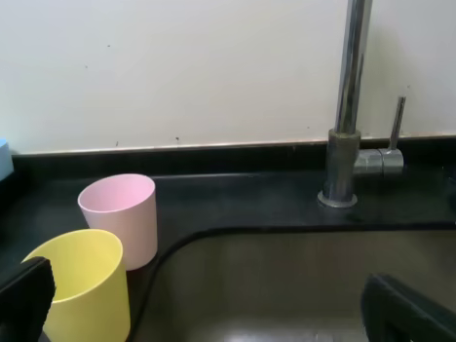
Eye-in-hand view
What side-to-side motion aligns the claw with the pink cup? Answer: left 8 centimetres
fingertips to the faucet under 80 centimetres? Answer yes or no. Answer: yes
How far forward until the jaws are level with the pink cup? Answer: 17 centimetres
